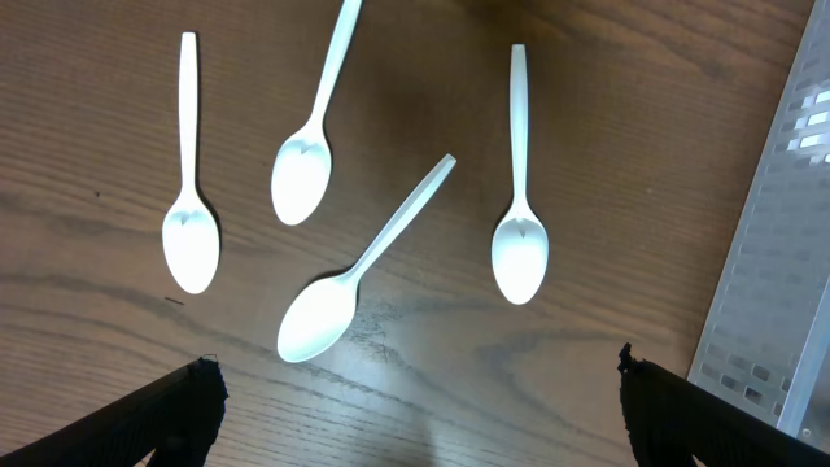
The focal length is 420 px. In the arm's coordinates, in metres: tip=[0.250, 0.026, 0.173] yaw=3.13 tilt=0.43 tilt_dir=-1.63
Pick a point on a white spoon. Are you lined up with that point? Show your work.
White spoon: pixel (520, 238)
Going straight down, the gripper lands at: (409, 276)
Offset right in the image ≈ 0.073 m
Offset up in the image ≈ 0.026 m
Image right, in the arm's axes = (cos(yaw), sin(yaw)) = (cos(3.13), sin(3.13)) = (-1.000, 0.012)
Image up, in the arm's axes = (-sin(yaw), cos(yaw)) = (-0.012, -1.000)
Move = offset right * image right + offset up * image up = 0.073 * (-1.000, 0.012) + 0.026 * (-0.012, -1.000) = (-0.073, -0.025) m
New position = tip + move = (0.250, 0.026) + (-0.073, -0.025) = (0.177, 0.001) m
Length of the move = sqrt((-0.073)^2 + (-0.025)^2) = 0.077 m
Lined up (within 0.02 m)? 0.077 >= 0.02, so no
